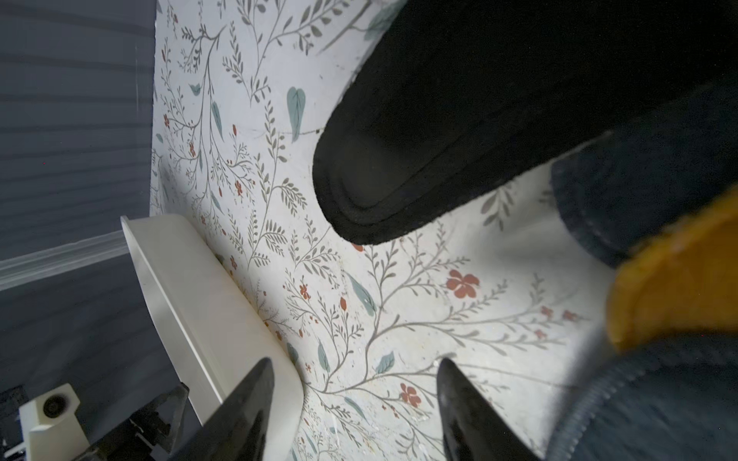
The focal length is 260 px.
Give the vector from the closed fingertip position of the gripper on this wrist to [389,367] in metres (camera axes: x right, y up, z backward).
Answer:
(0.020, -0.036, -0.076)

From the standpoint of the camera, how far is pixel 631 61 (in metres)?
0.065

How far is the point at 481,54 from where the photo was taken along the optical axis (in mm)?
83

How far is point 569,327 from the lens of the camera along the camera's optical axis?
0.095 metres

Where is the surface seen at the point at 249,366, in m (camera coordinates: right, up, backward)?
(-0.101, -0.122, -0.240)

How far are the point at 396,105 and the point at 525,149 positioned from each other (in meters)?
0.050

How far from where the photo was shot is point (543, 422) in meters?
0.112

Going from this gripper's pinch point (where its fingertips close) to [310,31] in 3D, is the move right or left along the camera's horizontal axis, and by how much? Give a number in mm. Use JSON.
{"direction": "left", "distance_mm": 26}

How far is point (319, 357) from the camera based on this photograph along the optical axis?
0.763 feet

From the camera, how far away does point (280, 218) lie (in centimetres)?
21.2

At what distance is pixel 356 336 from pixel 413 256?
84mm

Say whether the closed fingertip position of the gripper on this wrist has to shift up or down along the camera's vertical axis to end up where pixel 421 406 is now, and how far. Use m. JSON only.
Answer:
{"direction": "down", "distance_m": 0.054}

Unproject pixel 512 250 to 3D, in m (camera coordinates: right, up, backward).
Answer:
(0.060, -0.009, -0.101)

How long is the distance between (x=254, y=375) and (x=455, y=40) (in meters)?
0.122

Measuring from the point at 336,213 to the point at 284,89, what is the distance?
0.083 m

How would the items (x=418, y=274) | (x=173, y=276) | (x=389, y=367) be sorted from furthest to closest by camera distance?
(x=173, y=276), (x=389, y=367), (x=418, y=274)

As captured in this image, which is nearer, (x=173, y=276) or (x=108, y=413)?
(x=173, y=276)

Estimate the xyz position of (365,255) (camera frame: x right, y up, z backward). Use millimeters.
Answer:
(5, -16, -157)

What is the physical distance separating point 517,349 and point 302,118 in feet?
0.520

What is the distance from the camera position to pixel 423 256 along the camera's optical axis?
12.9 cm

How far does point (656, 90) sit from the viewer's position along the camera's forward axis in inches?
2.49

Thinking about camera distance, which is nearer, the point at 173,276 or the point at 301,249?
the point at 301,249

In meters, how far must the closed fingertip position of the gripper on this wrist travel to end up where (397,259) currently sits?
0.060

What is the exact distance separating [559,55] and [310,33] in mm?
116

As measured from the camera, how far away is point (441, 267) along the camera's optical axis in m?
0.124

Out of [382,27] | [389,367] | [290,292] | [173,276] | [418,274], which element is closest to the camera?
[382,27]

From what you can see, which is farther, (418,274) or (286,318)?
(286,318)
